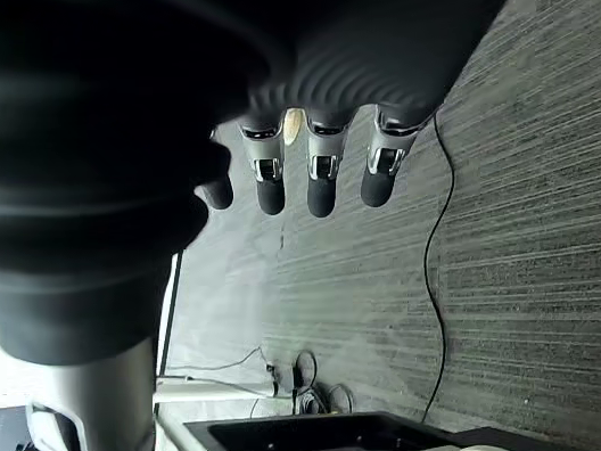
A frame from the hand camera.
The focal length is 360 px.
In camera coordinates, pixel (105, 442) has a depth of 9 cm.
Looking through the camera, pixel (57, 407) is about 8 cm away.
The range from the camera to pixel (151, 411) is 10 cm.
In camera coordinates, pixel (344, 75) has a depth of 8 cm.
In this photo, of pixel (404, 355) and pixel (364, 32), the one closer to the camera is pixel (364, 32).
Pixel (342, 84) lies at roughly 8 cm from the camera.
